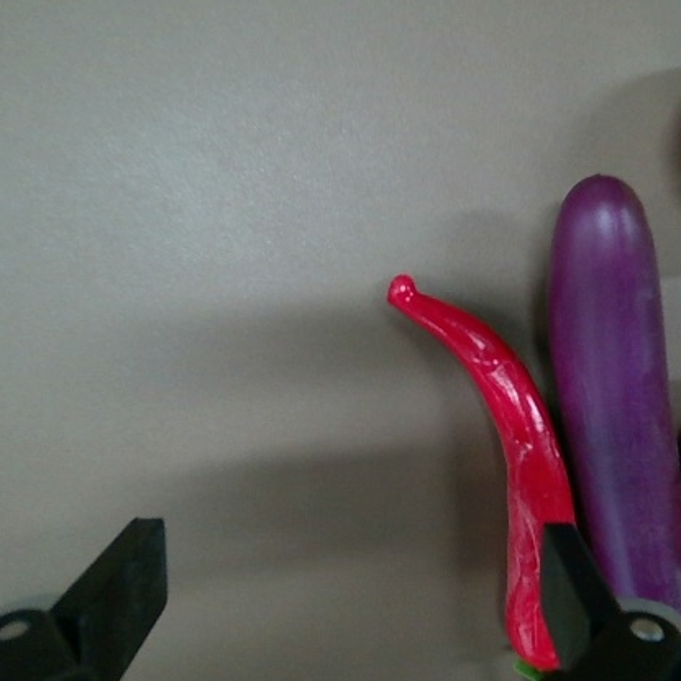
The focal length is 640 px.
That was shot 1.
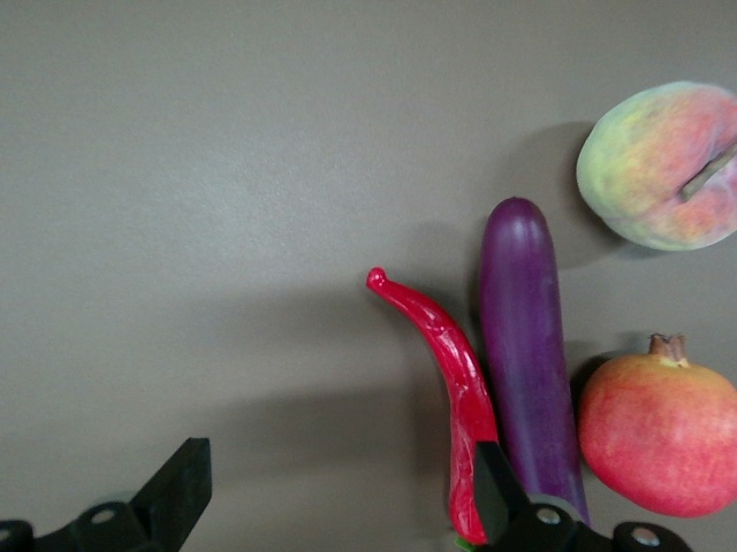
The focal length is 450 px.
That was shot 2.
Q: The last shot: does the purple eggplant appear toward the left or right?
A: right
